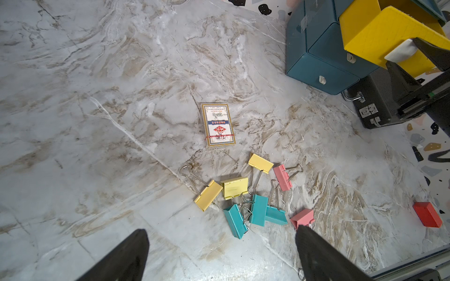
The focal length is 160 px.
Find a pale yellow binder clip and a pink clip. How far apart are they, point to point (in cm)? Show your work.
Pale yellow binder clip: at (205, 198), depth ≈ 28.0 cm
Pink clip: at (303, 219), depth ≈ 32.4 cm
Offset across the image ≈ 20.5 cm
Depth offset = 32.4 − 28.0 = 4.4 cm
Straight-line distance = √(offset across the image² + depth offset²) = √(20.5² + 4.4²) = 21.0 cm
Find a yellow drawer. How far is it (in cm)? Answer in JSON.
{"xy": [378, 24], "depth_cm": 25.1}
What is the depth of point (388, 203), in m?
0.437
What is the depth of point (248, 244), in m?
0.292
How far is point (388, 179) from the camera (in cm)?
46.6
